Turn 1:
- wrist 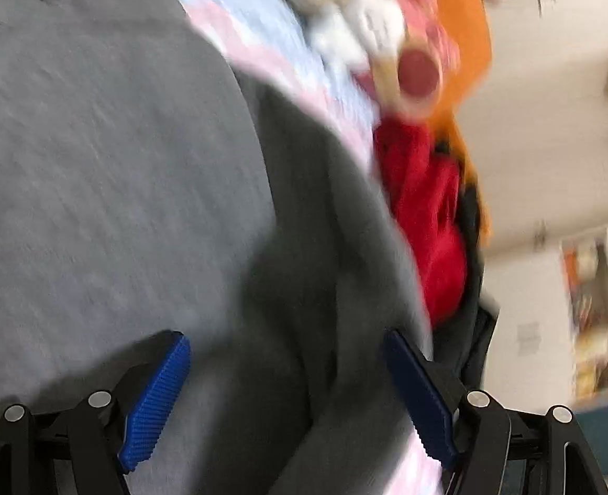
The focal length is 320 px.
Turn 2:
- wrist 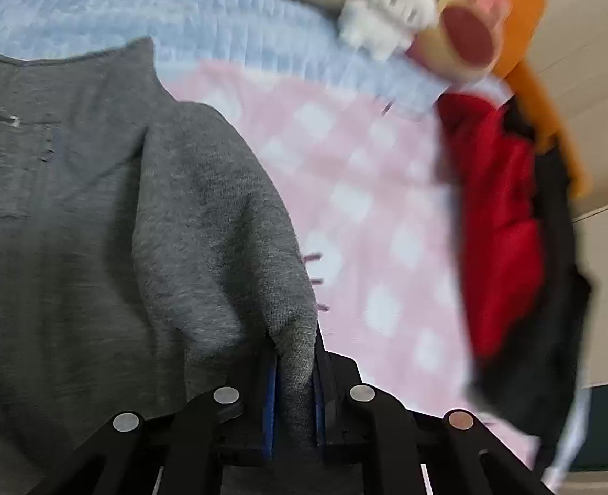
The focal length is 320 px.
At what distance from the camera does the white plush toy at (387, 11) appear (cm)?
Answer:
36.4 centimeters.
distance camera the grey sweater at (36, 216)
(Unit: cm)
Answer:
13.3 centimeters.
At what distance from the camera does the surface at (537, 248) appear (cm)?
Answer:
30.4 centimeters.
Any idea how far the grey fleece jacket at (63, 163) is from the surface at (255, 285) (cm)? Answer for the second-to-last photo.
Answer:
10.2 centimeters.
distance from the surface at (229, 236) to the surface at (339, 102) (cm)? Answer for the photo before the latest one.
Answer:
35.4 centimeters.
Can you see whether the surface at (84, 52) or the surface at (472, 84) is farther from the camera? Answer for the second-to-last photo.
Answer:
The surface at (472, 84).
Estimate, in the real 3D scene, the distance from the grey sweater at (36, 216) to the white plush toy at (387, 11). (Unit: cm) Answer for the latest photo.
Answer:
48.2 centimeters.
